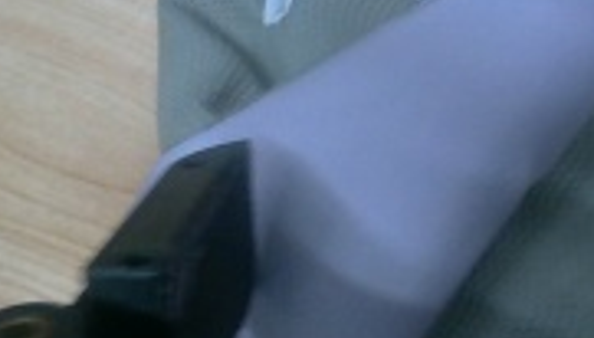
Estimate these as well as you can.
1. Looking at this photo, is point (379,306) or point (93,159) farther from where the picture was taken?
point (93,159)
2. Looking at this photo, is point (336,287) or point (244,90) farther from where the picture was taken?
point (244,90)
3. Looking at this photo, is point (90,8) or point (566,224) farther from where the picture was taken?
point (90,8)
